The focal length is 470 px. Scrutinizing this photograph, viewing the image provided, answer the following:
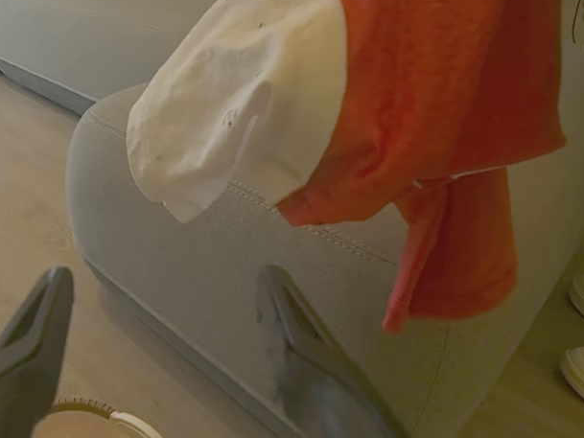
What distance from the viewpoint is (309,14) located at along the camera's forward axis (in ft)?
0.561

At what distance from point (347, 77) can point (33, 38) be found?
143.8 centimetres

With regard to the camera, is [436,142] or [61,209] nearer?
[436,142]

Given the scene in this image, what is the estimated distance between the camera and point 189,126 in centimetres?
19.6

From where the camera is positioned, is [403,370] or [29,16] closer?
[403,370]

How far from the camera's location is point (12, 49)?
134.9cm

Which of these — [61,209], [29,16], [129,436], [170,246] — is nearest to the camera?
[129,436]

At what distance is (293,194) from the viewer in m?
0.199

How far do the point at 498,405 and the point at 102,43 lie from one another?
1108 mm

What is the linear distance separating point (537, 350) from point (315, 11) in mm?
866

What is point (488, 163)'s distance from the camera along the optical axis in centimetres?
20.7

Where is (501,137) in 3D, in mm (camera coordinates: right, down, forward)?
(78, -31, 202)

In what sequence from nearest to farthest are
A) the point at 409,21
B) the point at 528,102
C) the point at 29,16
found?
the point at 409,21 → the point at 528,102 → the point at 29,16

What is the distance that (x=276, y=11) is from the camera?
0.588ft

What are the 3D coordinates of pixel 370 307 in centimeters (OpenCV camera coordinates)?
(6.3, 7.5, 42.1)

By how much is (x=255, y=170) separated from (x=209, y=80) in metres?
0.041

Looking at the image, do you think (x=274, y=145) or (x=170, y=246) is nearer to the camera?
(x=274, y=145)

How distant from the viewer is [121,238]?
59.0 centimetres

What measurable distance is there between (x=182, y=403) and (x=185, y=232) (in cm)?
27.5

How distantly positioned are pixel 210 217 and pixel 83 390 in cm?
34.2

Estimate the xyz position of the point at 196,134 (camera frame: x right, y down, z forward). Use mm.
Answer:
(-40, -36, 196)

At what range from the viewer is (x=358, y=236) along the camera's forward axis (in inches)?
16.91

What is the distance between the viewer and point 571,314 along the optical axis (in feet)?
3.214
